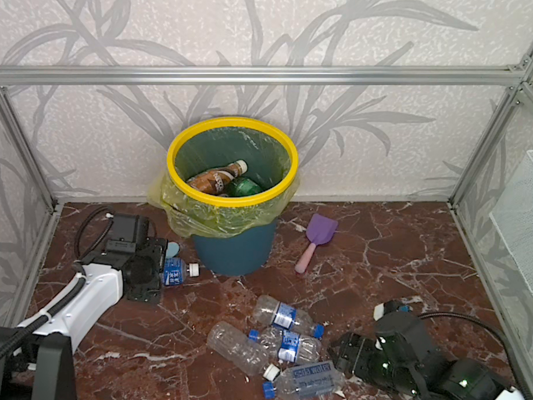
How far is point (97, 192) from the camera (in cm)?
127.1
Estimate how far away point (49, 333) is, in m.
0.483
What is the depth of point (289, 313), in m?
0.941
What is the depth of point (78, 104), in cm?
104.8
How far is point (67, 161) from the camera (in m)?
1.180
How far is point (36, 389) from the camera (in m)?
0.462
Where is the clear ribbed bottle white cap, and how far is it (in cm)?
(251, 356), 87.7 cm
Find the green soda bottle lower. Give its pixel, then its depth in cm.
(236, 188), 102.4 cm
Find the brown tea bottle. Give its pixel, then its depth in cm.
(209, 182), 97.8 cm
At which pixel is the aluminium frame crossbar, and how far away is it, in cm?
(5, 77), 96.0 cm
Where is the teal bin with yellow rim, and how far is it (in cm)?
(249, 255), 111.3 cm
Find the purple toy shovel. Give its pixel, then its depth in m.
(321, 229), 1.167 m
